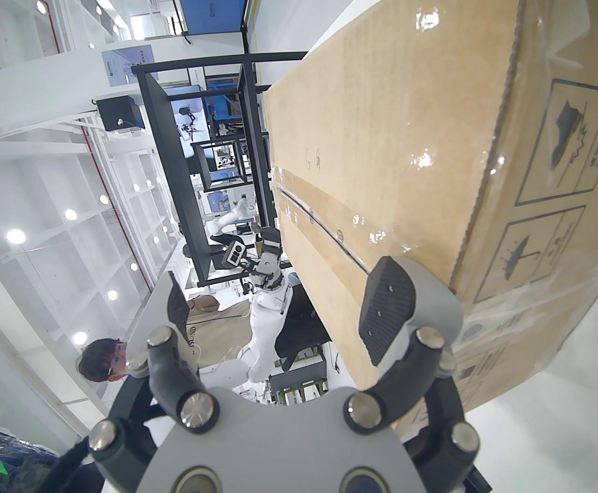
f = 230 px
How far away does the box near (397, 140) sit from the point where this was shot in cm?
8.4 cm
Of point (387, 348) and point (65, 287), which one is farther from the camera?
point (65, 287)
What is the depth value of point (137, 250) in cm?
424.9 cm
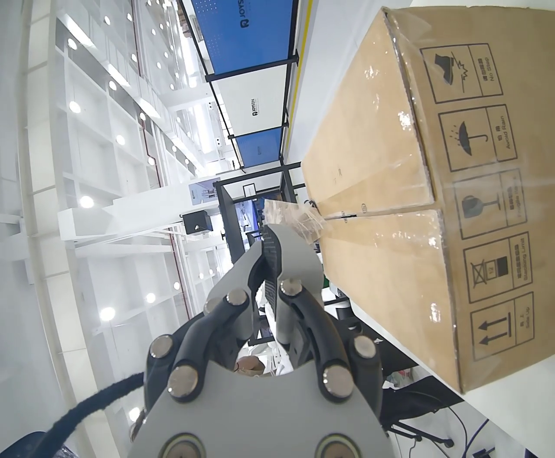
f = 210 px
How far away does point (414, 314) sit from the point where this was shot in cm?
15.5 cm
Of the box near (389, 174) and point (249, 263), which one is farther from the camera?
the box near (389, 174)
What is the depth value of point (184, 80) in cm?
533.6 cm
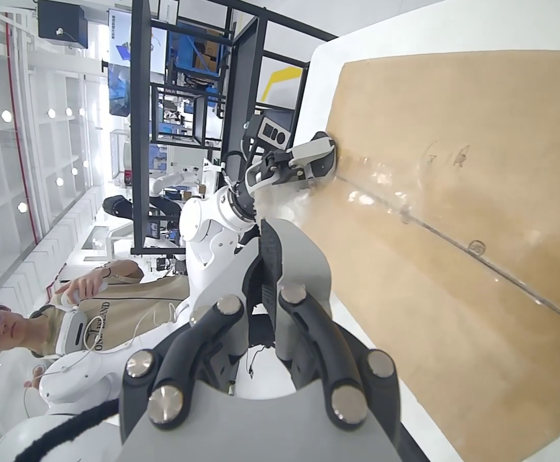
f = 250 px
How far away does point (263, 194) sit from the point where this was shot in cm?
33.2 cm
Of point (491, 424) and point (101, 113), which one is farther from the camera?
point (101, 113)
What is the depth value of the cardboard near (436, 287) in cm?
18.2 cm
